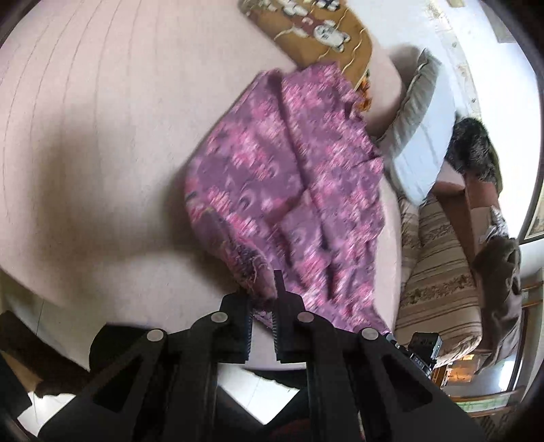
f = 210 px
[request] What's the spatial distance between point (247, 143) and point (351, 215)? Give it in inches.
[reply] About 9.9 inches
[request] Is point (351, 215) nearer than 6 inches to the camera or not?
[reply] No
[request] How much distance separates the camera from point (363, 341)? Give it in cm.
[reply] About 6.1 centimeters
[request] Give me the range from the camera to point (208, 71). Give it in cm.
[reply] About 21.9 centimeters
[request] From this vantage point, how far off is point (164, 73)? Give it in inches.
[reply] About 7.0 inches
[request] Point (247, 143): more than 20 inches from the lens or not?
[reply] No
